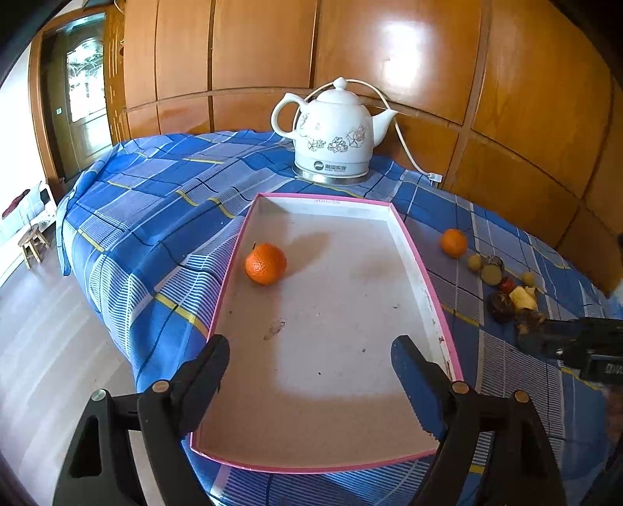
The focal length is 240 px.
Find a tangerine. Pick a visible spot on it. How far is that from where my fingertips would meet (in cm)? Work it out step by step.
Where the fingertips would meet: pixel (309, 334), depth ≈ 13.1 cm
Tangerine: pixel (264, 264), depth ≈ 20.9 cm
Ahead = object depth − fingertip depth = 20.9 − 13.1 = 7.8 cm
Right of the fingertips ≈ -3.9 cm
Down from the fingertips ≈ -4.1 cm
Distance = √(ahead² + right² + down²) = √(7.8² + (-3.9)² + (-4.1)²) = 9.6 cm
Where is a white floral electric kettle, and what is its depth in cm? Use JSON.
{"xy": [336, 134], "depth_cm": 35.0}
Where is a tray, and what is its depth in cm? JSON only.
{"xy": [312, 396], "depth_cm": 16.1}
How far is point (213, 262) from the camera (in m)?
0.228
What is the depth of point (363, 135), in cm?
35.8
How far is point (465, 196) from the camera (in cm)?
47.7
